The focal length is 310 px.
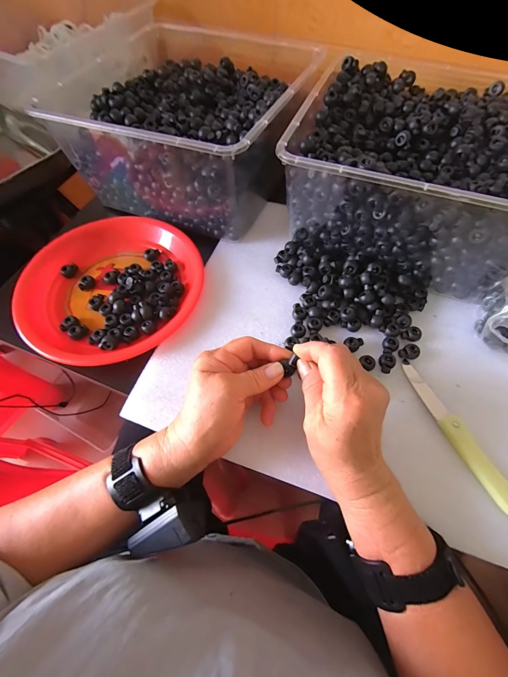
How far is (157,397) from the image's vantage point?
0.33 metres

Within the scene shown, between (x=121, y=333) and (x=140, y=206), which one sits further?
(x=140, y=206)

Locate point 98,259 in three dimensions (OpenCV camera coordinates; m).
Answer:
(-0.225, -0.114, 0.445)

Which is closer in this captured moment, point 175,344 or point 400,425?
point 400,425

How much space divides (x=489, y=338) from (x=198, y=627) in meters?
0.38

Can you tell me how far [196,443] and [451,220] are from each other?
324mm

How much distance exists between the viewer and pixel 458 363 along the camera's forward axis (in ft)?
1.14

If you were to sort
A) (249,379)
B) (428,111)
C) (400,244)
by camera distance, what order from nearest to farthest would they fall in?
1. (249,379)
2. (400,244)
3. (428,111)

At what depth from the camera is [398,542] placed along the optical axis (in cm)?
23.4

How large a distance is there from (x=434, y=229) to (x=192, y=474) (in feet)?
1.12

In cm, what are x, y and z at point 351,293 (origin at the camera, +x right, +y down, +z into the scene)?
(11.7, -5.4, 37.3)

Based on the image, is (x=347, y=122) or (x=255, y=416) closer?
(x=255, y=416)

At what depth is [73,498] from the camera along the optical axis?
0.27m

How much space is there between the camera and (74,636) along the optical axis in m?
0.18

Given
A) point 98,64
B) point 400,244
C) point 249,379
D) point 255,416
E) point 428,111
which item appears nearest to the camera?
point 249,379

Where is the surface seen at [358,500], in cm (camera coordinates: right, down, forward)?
(8.3, 12.9, 24.6)

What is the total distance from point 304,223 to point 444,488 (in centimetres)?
32.2

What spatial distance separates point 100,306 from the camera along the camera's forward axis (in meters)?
0.39

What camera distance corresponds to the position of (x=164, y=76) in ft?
1.45

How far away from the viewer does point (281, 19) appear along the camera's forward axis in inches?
20.92

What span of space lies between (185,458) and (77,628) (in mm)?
115

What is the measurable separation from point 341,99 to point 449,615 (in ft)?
1.75

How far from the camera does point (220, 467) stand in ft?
3.00
